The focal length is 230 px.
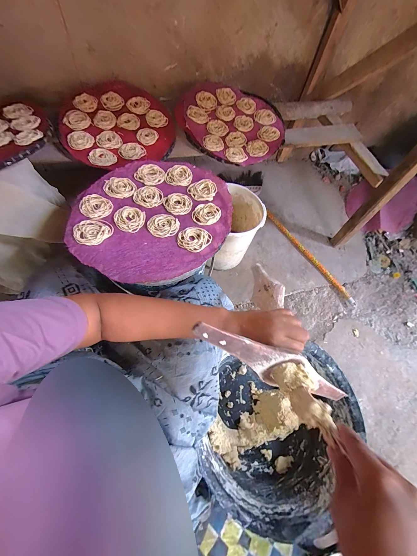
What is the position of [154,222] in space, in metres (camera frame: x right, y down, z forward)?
(-0.124, -0.128, 0.522)

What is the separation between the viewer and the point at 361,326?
34.48 inches

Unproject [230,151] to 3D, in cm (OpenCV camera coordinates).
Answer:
(7.3, -42.2, 75.0)

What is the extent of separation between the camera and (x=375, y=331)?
0.871 m

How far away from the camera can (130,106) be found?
741 mm

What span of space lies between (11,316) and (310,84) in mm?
1373

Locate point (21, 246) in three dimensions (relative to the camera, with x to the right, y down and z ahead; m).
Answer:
(-0.494, -0.084, 0.598)

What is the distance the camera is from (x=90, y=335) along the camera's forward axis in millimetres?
336

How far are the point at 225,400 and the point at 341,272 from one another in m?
0.728

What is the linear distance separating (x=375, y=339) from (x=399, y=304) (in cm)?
22.5

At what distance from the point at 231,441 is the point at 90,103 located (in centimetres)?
108.2

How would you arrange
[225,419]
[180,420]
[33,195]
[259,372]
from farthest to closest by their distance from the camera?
[225,419], [33,195], [180,420], [259,372]

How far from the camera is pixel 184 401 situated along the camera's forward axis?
1.410 feet

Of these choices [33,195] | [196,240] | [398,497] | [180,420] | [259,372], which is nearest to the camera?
[398,497]

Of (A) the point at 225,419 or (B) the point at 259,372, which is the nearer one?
(B) the point at 259,372

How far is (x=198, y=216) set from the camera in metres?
0.545

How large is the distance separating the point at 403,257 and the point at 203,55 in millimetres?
1243

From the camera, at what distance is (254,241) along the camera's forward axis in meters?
0.999

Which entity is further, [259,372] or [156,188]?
[156,188]

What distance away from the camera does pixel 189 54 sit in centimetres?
88.5

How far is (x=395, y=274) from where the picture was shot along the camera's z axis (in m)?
1.016

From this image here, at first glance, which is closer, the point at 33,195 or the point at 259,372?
the point at 259,372

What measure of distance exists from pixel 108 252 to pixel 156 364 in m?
0.244
